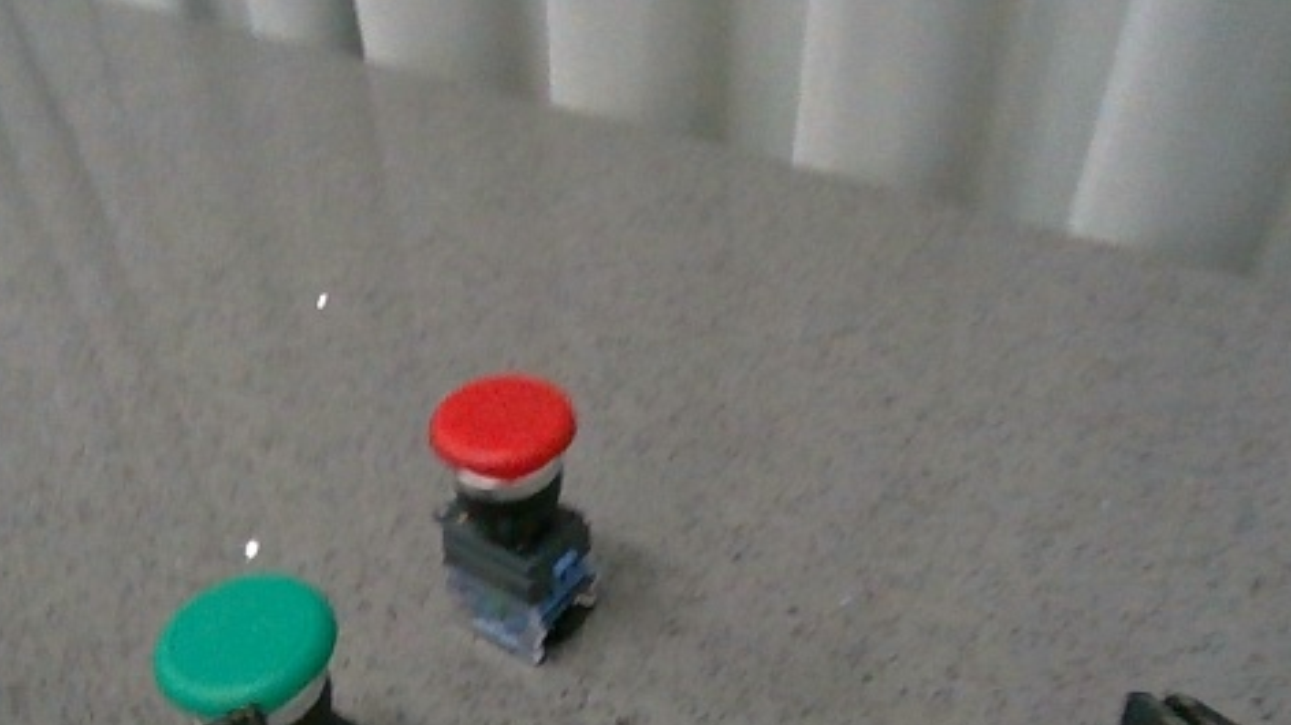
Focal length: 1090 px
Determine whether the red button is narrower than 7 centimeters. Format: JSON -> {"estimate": true}
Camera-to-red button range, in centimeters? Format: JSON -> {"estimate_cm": 28.0}
